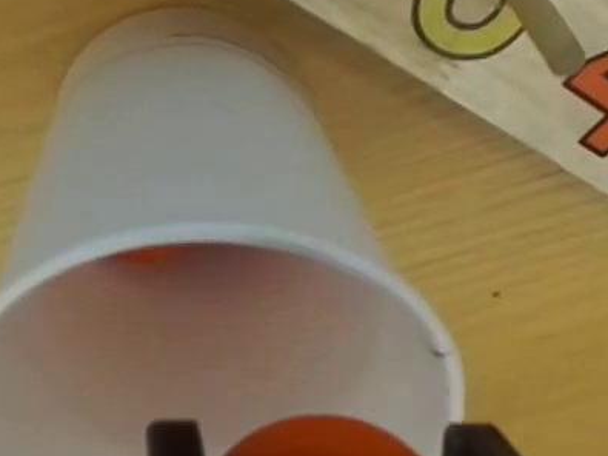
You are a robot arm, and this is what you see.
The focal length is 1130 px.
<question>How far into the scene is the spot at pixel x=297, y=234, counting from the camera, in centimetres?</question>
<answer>16.1 centimetres</answer>
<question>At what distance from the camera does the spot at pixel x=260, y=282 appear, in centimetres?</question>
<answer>26.5 centimetres</answer>
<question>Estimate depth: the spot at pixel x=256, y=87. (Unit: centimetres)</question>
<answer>23.3 centimetres</answer>
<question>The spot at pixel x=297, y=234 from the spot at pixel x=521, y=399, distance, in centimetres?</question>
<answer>20.0 centimetres</answer>
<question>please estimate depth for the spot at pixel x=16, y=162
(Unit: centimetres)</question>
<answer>27.8 centimetres</answer>
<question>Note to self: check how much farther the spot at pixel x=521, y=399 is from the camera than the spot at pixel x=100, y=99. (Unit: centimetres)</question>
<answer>12.2 centimetres</answer>
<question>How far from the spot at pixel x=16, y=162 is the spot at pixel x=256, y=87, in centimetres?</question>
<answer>7.7 centimetres</answer>
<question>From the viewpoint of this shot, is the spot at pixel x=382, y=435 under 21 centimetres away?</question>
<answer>yes</answer>
